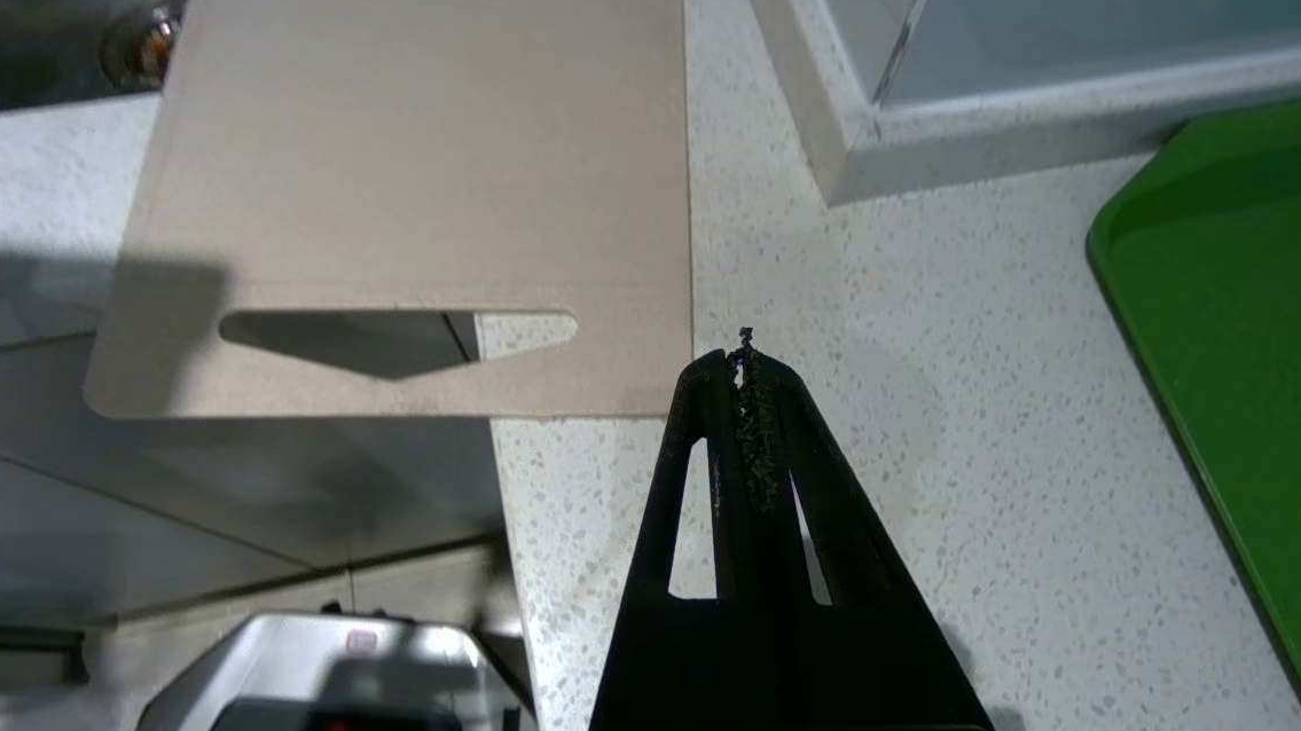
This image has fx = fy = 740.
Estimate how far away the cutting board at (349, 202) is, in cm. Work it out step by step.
Real size ≈ 24.9 cm
Edges: (135, 202), (687, 202)
Size in pixels = 687 - 135 = 552 px
Distance = focal length × real size / size in pixels = 740 × 24.9 / 552 = 33.4 cm
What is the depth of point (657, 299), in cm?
31.7
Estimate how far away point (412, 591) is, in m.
1.109
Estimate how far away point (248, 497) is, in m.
0.665
